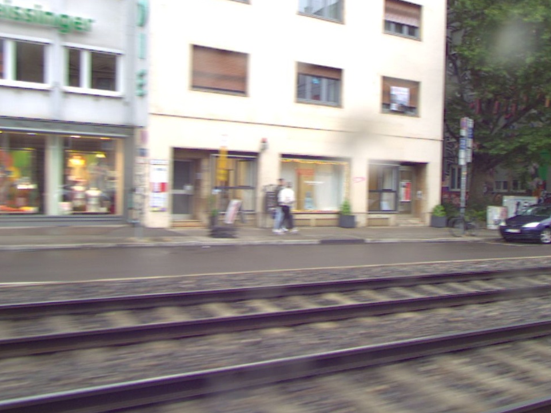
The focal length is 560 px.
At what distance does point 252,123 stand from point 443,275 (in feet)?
39.0

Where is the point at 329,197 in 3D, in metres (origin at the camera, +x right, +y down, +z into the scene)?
(2.24, -0.36, 23.57)

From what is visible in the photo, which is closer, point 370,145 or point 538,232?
point 538,232

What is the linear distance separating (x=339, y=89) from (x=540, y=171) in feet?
68.2

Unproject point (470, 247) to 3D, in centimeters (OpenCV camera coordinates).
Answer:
(588, 118, 1722)

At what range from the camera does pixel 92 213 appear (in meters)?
18.9

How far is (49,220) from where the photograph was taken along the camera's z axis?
1821 centimetres

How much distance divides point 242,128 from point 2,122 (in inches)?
312

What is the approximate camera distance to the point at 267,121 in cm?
2092

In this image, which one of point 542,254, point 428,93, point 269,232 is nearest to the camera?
point 542,254

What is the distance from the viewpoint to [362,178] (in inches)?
929

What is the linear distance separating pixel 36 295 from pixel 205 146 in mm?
12591

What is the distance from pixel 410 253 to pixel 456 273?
14.2 ft

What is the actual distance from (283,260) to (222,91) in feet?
30.5

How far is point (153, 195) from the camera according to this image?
61.1 feet

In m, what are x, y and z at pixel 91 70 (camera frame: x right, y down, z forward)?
(-7.61, -5.40, 22.93)

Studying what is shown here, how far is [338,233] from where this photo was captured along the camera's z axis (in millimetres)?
19346

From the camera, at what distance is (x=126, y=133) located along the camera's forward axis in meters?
19.4

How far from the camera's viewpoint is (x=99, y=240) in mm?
14616

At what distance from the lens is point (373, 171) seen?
25.9 metres

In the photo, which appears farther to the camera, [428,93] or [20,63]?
[428,93]

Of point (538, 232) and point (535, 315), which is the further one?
point (538, 232)

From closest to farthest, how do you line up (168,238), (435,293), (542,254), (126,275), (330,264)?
(435,293) < (126,275) < (330,264) < (542,254) < (168,238)
